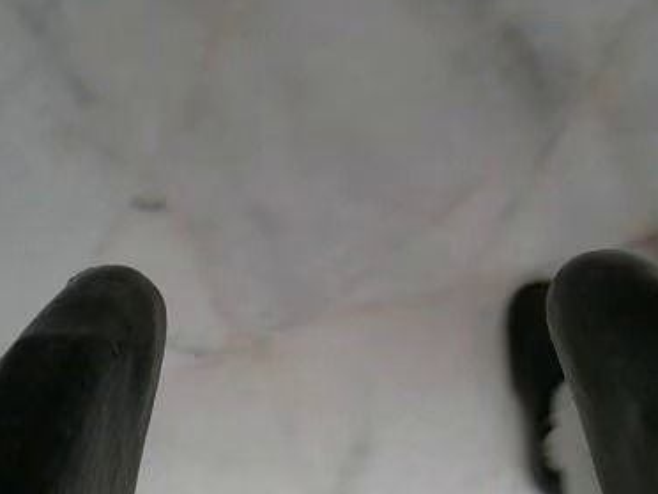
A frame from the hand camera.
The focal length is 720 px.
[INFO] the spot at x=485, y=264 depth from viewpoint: 646 mm.
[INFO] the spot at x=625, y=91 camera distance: 641 mm.
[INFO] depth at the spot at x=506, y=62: 649 mm.
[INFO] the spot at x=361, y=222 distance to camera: 655 mm.
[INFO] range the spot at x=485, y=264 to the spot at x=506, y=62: 181 mm.
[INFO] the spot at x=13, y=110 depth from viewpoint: 697 mm.
